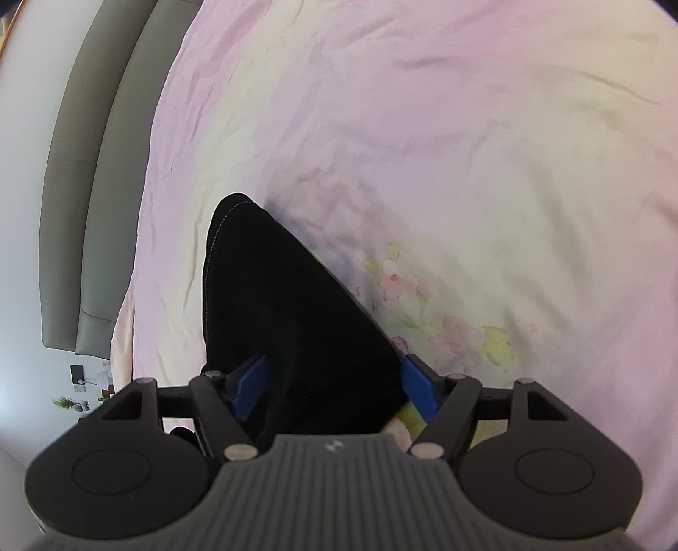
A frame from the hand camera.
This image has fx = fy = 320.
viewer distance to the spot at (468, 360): 17.0 cm.
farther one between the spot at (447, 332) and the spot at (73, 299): The spot at (73, 299).
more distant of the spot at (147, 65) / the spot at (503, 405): The spot at (147, 65).
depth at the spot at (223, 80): 46.6 cm.
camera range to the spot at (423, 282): 19.1 cm.
